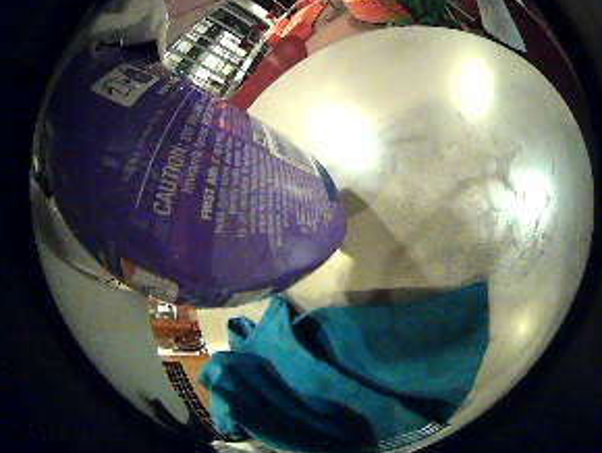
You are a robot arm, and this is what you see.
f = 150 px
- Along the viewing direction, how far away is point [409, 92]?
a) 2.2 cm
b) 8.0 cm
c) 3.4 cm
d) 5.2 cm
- b)
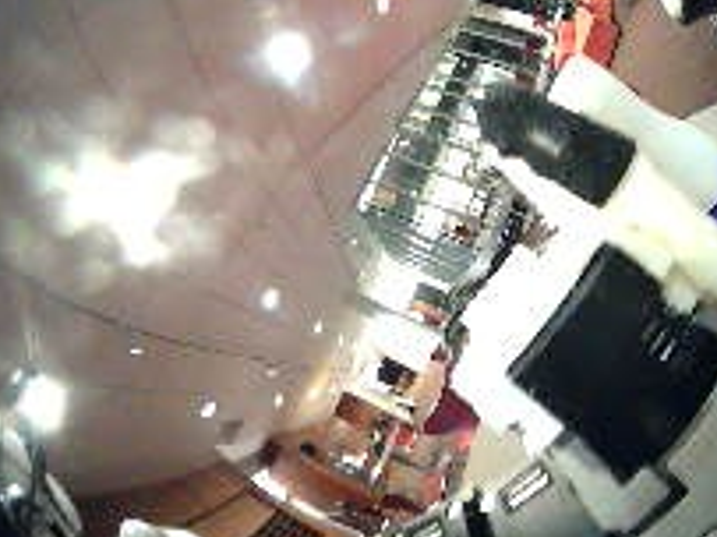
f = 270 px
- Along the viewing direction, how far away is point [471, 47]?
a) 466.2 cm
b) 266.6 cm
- a)
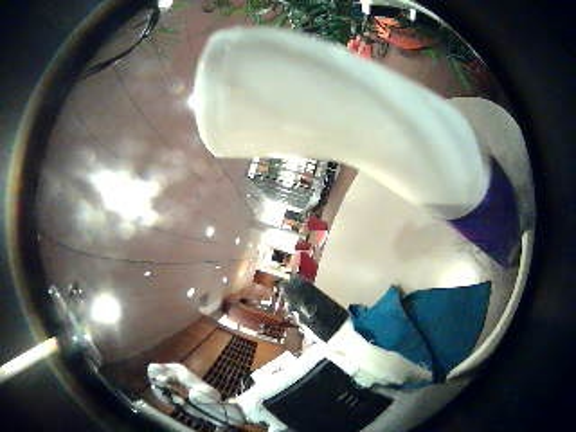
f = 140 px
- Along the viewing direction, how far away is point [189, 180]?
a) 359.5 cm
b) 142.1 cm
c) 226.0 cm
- c)
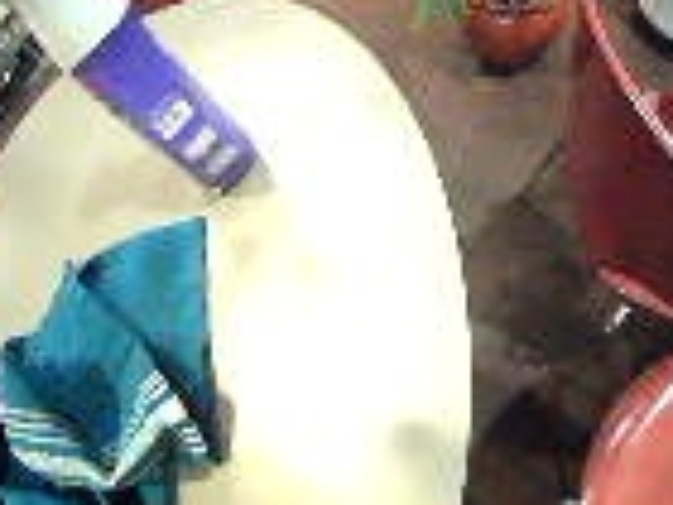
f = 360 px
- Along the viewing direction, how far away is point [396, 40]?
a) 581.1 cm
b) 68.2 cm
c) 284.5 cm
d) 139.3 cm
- d)
